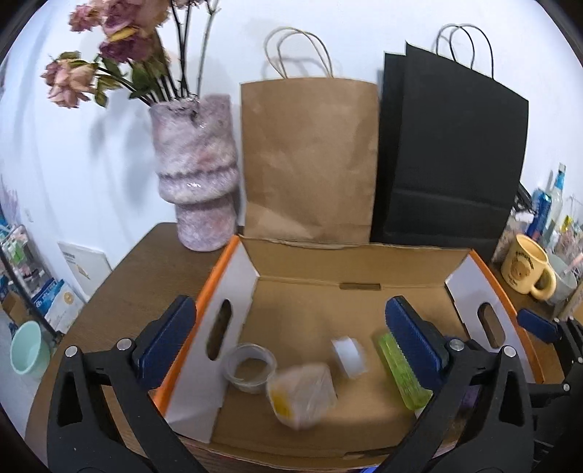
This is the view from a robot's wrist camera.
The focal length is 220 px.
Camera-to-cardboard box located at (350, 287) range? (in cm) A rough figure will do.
28 cm

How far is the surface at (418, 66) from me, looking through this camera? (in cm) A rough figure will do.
18 cm

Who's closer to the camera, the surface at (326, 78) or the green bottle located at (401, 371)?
the green bottle located at (401, 371)

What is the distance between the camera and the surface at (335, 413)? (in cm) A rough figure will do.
15 cm

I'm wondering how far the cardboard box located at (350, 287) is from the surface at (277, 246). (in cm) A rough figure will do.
11 cm

